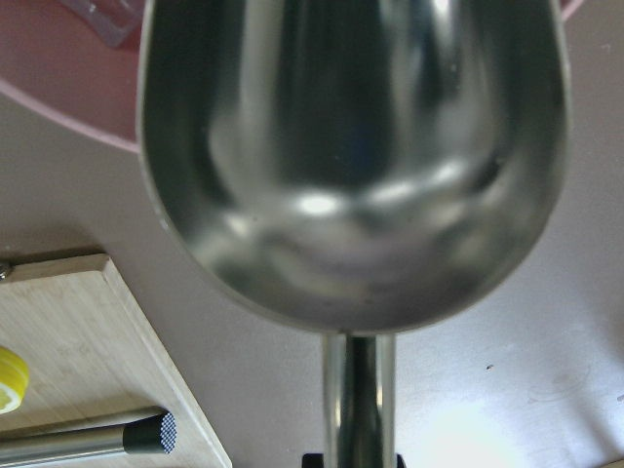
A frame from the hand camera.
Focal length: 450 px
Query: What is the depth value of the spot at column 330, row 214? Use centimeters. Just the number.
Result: 13.0
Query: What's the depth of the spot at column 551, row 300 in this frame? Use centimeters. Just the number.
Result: 35.8
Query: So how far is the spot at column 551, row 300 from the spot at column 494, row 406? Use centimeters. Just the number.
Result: 16.7
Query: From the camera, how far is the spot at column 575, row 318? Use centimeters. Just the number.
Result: 37.7
